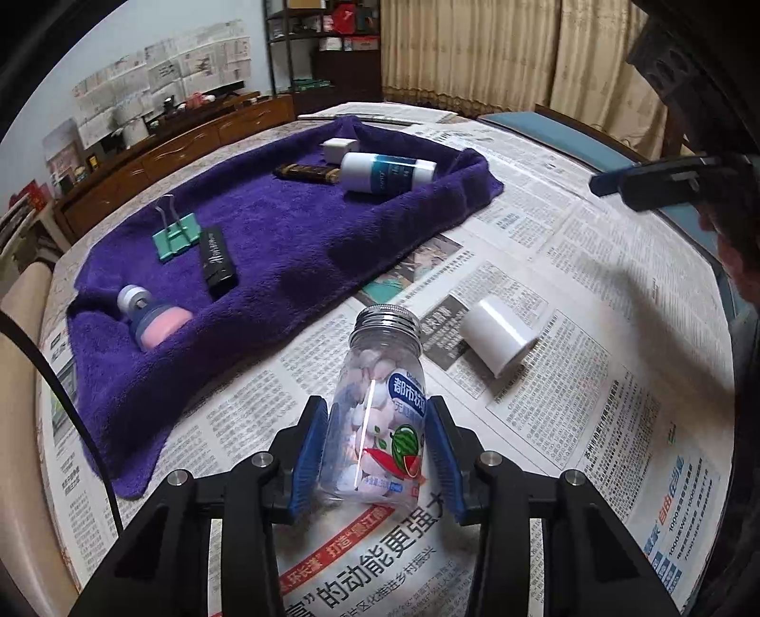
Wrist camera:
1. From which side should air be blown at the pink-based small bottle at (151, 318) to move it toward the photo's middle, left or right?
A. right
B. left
B
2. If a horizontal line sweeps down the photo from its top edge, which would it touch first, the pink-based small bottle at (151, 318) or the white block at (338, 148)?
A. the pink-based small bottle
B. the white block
B
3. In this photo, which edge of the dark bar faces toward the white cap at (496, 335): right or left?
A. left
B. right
B
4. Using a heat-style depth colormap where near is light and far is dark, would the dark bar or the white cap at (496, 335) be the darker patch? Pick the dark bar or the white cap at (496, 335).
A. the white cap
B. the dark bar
B
